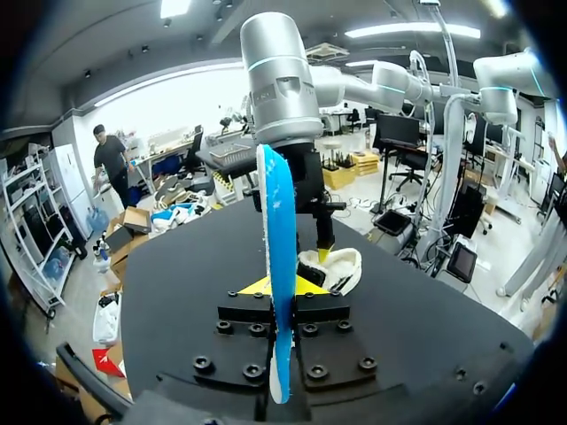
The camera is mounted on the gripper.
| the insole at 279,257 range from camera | 8 centimeters |
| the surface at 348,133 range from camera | 562 centimeters |
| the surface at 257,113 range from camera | 23 centimeters |
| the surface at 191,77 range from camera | 330 centimeters |
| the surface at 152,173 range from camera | 334 centimeters |
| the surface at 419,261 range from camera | 99 centimeters |
